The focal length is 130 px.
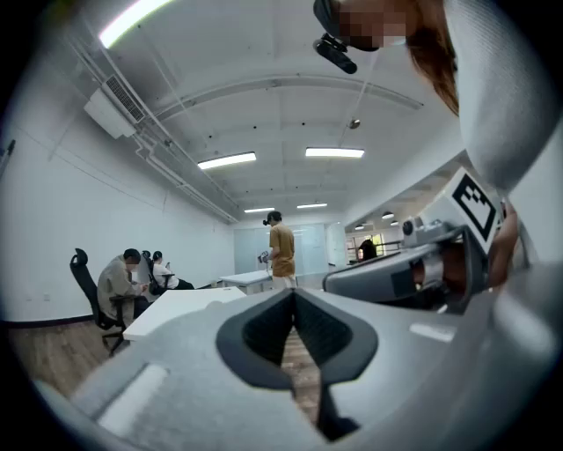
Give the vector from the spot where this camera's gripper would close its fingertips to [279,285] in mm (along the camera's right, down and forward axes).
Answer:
(-106, 663, 1320)

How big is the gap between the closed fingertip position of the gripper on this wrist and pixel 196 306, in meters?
0.811

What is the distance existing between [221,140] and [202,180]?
134.6 centimetres

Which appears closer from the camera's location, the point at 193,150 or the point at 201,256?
the point at 193,150

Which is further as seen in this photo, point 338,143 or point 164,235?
point 338,143

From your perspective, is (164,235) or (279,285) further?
(164,235)

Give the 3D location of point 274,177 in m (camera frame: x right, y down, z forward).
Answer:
(-0.436, -1.543, 4.319)

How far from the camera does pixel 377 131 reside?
2.352m

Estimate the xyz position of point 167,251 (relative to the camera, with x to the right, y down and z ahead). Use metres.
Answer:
(-2.691, 0.634, 2.338)

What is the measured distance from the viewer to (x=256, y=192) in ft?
17.059

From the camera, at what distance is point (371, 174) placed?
3.594 metres

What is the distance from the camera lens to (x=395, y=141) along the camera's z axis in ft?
7.692

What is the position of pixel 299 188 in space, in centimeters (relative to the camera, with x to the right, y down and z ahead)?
(45.9, -138.6, 511.0)

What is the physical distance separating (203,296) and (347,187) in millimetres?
5627

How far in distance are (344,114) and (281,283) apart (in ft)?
10.313

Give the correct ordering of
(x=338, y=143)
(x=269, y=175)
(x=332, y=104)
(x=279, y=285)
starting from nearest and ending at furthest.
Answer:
(x=279, y=285) < (x=332, y=104) < (x=338, y=143) < (x=269, y=175)

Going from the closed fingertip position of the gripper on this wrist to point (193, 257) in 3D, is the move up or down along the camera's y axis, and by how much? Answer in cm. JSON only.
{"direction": "down", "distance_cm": 89.9}

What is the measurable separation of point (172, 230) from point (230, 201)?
2.710 m

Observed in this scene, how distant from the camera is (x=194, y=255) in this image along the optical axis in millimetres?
3233

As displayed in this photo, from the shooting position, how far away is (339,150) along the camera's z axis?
205.9 cm

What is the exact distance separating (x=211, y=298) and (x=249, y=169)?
370.8 cm

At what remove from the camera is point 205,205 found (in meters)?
3.636

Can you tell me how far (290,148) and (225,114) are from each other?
1.679 m

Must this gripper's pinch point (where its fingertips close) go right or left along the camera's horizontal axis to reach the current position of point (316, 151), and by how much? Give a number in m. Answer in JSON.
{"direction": "right", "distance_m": 0.484}

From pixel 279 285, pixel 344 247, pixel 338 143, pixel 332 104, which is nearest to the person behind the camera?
pixel 279 285

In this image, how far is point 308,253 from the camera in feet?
17.292

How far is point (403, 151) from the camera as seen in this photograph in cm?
223.3
